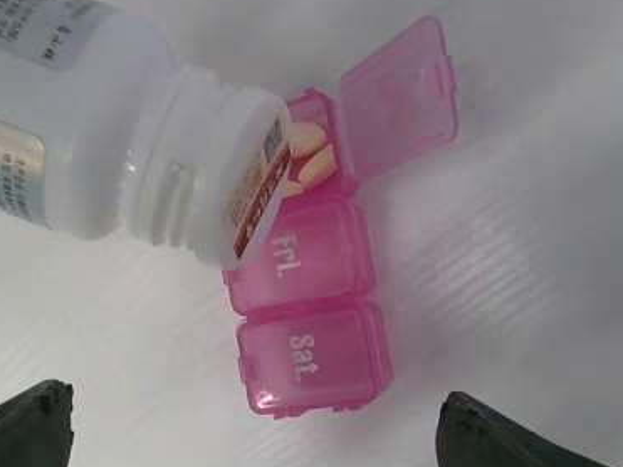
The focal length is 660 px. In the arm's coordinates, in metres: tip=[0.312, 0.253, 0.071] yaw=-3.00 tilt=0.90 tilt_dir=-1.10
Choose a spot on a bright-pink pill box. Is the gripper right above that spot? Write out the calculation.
Bright-pink pill box: pixel (314, 350)
Spot straight below the gripper: (297, 385)
Error right in the image ≈ 0.005 m
Error up in the image ≈ 0.009 m
Image right, in the arm's axes = (cos(yaw), sin(yaw)) = (cos(-3.00), sin(-3.00)) = (-0.990, -0.141)
Image up, in the arm's axes = (-sin(yaw), cos(yaw)) = (0.141, -0.990)
Move = error right * image right + error up * image up = 0.005 * (-0.990, -0.141) + 0.009 * (0.141, -0.990) = (-0.004, -0.010) m
Target = tip + move = (0.312, 0.253) + (-0.004, -0.010) = (0.308, 0.243) m
Length of the move = sqrt((-0.004)^2 + (-0.010)^2) = 0.011 m
Lined up (within 0.02 m)? 0.011 < 0.02, so yes
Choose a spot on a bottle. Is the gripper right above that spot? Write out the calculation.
Bottle: pixel (31, 98)
Spot straight below the gripper: (297, 385)
Error right in the image ≈ -0.028 m
Error up in the image ≈ 0.061 m
Image right, in the arm's axes = (cos(yaw), sin(yaw)) = (cos(-3.00), sin(-3.00)) = (-0.990, -0.141)
Image up, in the arm's axes = (-sin(yaw), cos(yaw)) = (0.141, -0.990)
Move = error right * image right + error up * image up = -0.028 * (-0.990, -0.141) + 0.061 * (0.141, -0.990) = (0.036, -0.056) m
Target = tip + move = (0.312, 0.253) + (0.036, -0.056) = (0.348, 0.197) m
Length of the move = sqrt(0.036^2 + (-0.056)^2) = 0.067 m
Lined up (within 0.02 m)? 0.067 >= 0.02, so no
